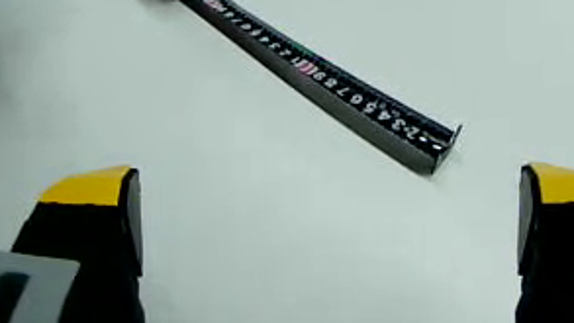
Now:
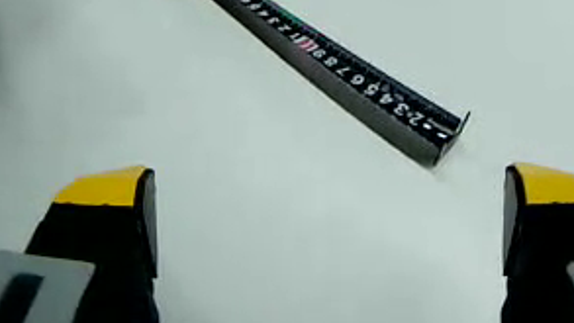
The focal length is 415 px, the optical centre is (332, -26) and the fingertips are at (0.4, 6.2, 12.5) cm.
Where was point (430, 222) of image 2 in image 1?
[427, 227]
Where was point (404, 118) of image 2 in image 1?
[401, 132]
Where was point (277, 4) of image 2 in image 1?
[276, 30]
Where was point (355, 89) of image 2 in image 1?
[354, 107]
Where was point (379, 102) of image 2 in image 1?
[377, 119]
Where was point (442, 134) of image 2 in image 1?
[437, 146]
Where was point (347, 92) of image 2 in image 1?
[347, 111]
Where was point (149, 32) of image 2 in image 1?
[154, 59]
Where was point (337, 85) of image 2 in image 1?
[337, 104]
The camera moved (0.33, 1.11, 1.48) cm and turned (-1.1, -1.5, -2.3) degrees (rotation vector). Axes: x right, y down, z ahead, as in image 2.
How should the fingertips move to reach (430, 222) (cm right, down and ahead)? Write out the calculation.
Match in image 1: (427, 227)
Lens distortion: too large to triangulate
Depth ≈ 16.4 cm
Right of the camera ≈ 4.5 cm
Down from the camera ≈ 11.5 cm
Offset = (right, down, depth) - fingertips = (4.5, 11.5, 16.4) - (0.4, 6.2, 12.5) = (4.1, 5.3, 3.9) cm
If I closed now, would that point be between the fingertips? no
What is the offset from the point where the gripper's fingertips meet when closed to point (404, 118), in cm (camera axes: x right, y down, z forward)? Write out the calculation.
Match in image 1: (401, 132)
Lens distortion: small
With the camera's turn undone = (401, 132) rotated by (1.1, 1.5, 2.3) degrees = (405, 126)
Parallax in y = 126 - 118 = 8 px, too small to triangulate
Depth ≈ 19.7 cm
Right of the camera ≈ 3.6 cm
Down from the camera ≈ 7.2 cm
Offset = (right, down, depth) - fingertips = (3.6, 7.2, 19.7) - (0.4, 6.2, 12.5) = (3.2, 1.0, 7.2) cm
If I closed now, would that point be between the fingertips? no
